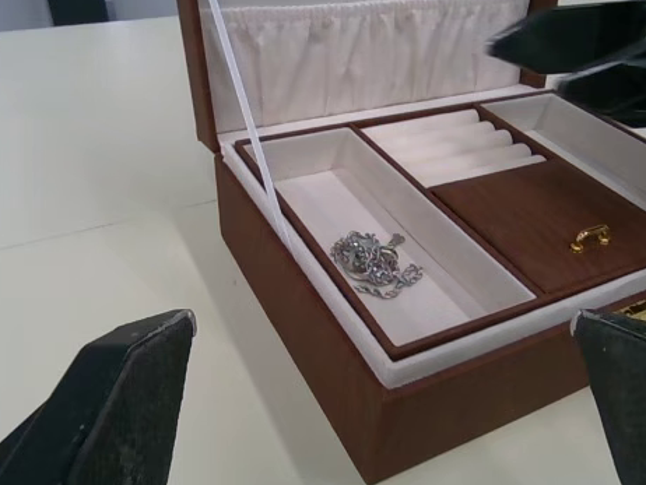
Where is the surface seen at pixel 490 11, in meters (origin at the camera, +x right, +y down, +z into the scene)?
(0.103, -0.142, 0.345)

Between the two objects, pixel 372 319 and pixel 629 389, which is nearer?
pixel 629 389

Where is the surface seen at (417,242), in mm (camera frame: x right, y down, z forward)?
(40, 0, 236)

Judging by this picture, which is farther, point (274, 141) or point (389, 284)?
point (274, 141)

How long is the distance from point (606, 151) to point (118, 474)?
1.055 ft

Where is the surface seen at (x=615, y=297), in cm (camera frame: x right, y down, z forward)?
(10.8, 2.0, 19.9)

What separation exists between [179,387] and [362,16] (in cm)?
27.0

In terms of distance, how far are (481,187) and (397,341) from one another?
99 mm

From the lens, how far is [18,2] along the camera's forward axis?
2.524ft

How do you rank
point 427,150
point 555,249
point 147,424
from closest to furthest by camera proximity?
point 147,424
point 555,249
point 427,150

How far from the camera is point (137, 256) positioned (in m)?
0.299

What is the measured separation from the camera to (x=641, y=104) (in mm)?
185

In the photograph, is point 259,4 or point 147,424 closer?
point 147,424

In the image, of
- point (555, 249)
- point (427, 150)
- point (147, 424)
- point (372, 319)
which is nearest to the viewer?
point (147, 424)

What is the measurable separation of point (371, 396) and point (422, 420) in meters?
0.022

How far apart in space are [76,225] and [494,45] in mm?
242

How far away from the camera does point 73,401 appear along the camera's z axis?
6.5 centimetres

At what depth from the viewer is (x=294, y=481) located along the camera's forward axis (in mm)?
195

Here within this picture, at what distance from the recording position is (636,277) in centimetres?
20.1

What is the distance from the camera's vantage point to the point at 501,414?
0.202 m

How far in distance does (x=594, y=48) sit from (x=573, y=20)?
0.68 inches

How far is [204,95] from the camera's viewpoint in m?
0.270

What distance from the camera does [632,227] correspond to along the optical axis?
225 millimetres
